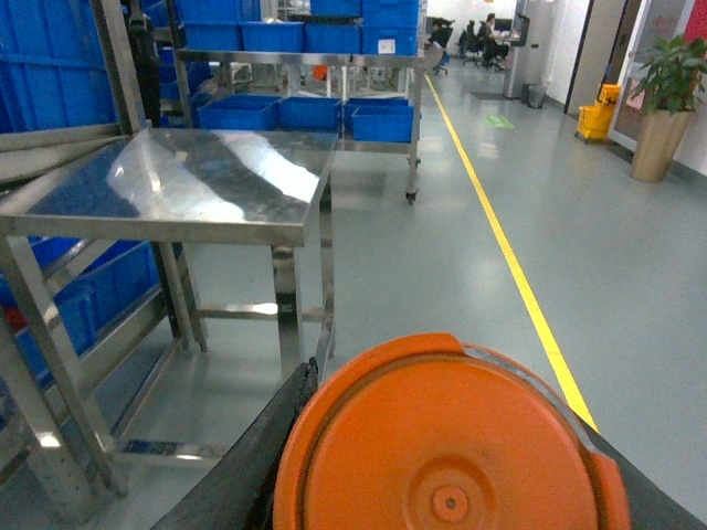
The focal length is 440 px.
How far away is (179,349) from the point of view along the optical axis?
157.1cm

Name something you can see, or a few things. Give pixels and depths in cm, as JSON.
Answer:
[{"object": "round orange cap", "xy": [447, 443], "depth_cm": 6.4}]

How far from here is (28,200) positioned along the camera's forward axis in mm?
768

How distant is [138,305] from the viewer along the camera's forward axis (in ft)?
4.65

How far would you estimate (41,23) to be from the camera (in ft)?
3.13

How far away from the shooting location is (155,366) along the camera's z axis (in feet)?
5.04

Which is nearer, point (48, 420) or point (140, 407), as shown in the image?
point (48, 420)

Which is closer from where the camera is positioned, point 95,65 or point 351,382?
point 351,382

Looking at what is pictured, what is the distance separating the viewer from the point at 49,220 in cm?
70.9

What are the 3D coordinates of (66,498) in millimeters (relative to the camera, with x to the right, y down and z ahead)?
(-660, 501, 989)

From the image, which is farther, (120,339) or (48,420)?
(120,339)

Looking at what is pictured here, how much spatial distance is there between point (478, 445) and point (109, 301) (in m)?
1.44

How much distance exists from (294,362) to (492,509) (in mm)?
807

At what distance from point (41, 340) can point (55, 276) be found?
125 millimetres

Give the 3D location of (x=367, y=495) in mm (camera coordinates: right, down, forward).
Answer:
(1, 31, 63)

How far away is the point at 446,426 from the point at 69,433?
1252 millimetres

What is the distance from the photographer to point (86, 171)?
0.90 metres

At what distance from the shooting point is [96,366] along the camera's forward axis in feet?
3.83
